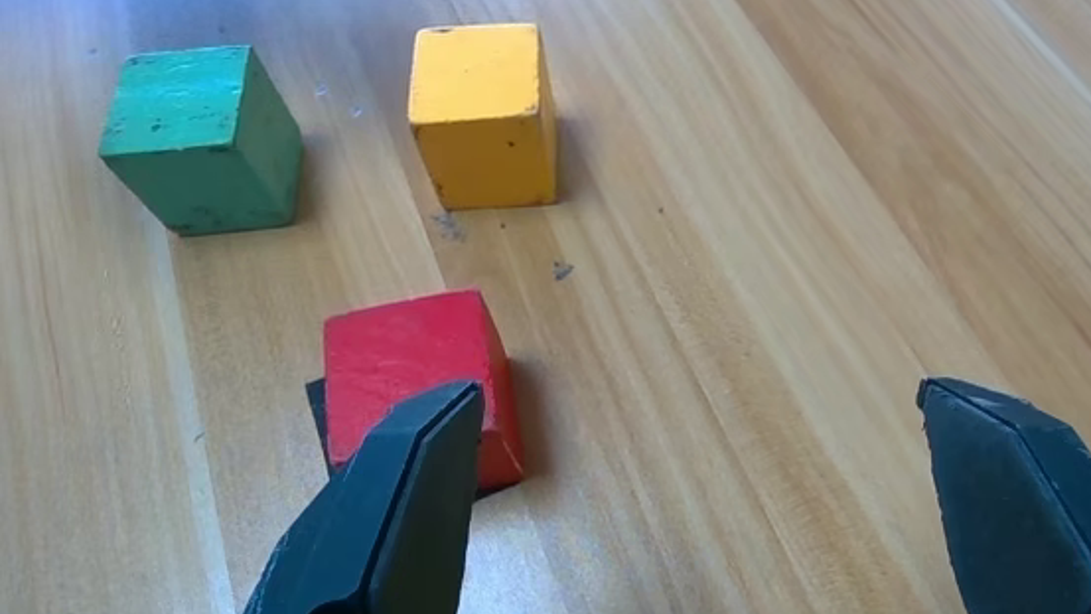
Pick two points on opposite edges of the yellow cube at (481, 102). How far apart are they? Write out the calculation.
Physical size ≈ 5.6 cm
Edges: (477, 25), (487, 207)
Apparent size = √((487 - 477)² + (207 - 25)²) = 182 px
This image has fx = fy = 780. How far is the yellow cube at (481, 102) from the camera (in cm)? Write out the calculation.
Depth = focal length · physical size / apparent size = 780 · 5.6 / 182 = 24.0 cm
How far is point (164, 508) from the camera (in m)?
0.218
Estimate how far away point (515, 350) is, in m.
0.236
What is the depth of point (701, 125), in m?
0.273
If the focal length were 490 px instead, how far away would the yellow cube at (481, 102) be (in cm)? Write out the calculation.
Depth = focal length · physical size / apparent size = 490 · 5.6 / 182 = 15.1 cm
